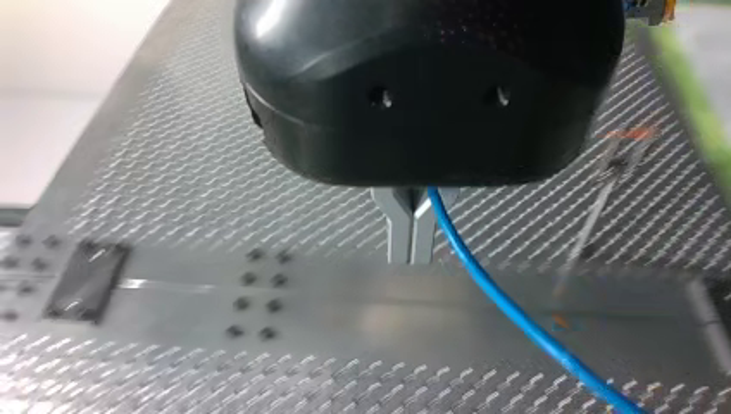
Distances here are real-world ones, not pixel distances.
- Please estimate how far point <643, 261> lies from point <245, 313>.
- 40.6 centimetres.
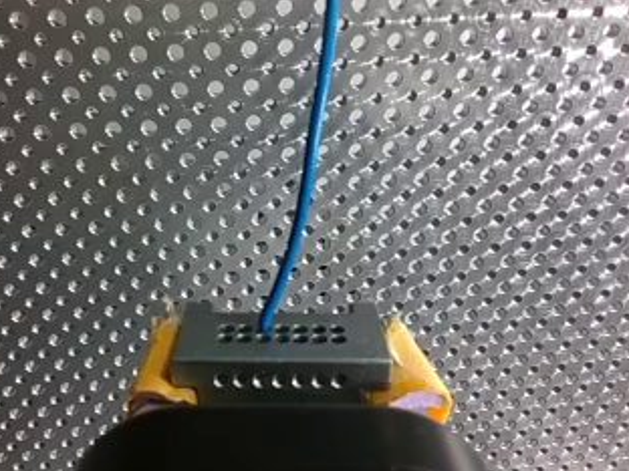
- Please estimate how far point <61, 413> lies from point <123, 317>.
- 9.5 centimetres.
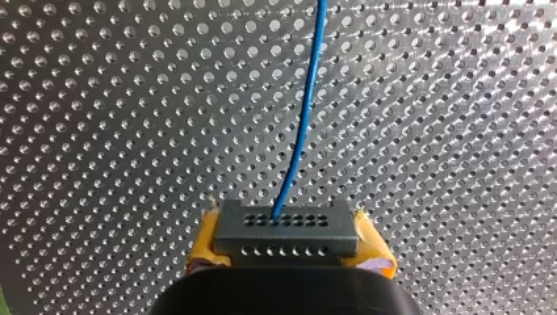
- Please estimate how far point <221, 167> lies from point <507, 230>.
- 31.6 centimetres.
